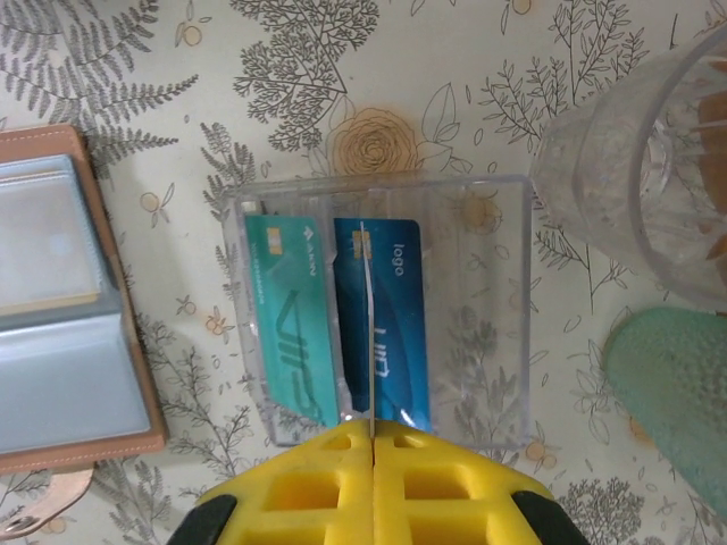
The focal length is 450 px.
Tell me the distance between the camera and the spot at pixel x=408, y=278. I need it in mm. Approx. 159 mm.
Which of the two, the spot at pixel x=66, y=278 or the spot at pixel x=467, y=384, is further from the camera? The spot at pixel x=467, y=384.
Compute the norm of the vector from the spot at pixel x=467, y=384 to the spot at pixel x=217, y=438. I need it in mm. Approx. 133 mm.
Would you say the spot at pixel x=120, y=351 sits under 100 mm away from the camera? No.
